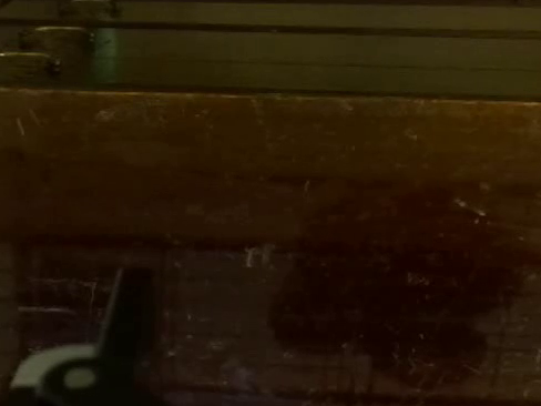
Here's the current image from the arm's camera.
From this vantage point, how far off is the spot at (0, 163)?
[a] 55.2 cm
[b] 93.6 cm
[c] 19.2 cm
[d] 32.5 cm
a
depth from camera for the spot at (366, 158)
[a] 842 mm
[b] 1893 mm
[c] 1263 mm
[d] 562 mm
d
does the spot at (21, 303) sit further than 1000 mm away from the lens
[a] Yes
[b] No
b
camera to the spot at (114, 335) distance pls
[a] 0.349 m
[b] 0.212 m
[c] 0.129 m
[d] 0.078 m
c
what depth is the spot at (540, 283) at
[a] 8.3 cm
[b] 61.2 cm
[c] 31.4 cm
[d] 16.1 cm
b
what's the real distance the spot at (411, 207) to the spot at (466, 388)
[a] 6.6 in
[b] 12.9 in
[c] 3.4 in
a
